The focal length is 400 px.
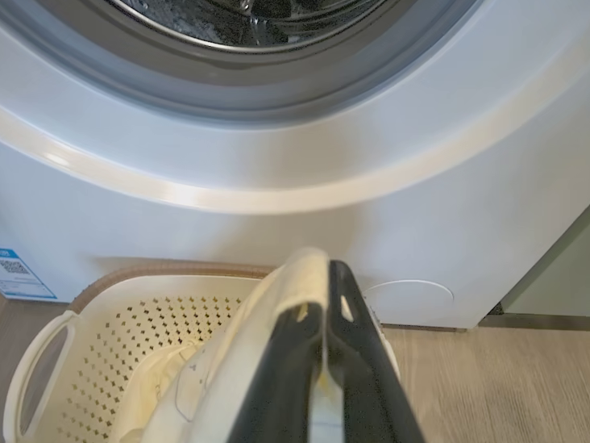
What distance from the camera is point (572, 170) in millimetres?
269

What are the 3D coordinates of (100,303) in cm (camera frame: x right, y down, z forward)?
(-18.7, 8.0, 39.7)

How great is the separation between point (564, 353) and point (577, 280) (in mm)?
187

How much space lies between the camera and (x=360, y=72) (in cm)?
24.7

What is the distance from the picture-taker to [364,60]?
0.240m

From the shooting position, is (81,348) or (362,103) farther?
(81,348)

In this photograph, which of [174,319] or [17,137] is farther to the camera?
[174,319]

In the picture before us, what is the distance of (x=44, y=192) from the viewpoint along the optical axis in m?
0.337

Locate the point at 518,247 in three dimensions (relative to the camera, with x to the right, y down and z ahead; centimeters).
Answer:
(20.6, 2.4, 34.7)

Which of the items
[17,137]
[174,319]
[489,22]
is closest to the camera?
[489,22]

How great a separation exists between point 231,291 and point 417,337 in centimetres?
26.2

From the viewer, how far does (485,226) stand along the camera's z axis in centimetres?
32.7

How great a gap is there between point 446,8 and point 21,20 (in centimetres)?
25.1

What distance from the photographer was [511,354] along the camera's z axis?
1.647ft

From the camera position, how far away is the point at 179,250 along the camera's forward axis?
391 millimetres

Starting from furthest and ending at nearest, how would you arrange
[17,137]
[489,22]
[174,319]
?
[174,319] → [17,137] → [489,22]

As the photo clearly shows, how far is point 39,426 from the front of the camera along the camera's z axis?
331 millimetres

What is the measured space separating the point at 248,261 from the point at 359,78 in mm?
214

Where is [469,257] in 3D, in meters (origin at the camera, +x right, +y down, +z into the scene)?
(0.167, 0.034, 0.365)

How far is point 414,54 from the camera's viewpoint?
234 millimetres

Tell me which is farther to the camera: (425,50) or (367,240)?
(367,240)

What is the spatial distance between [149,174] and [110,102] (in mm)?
67

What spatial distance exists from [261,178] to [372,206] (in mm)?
93
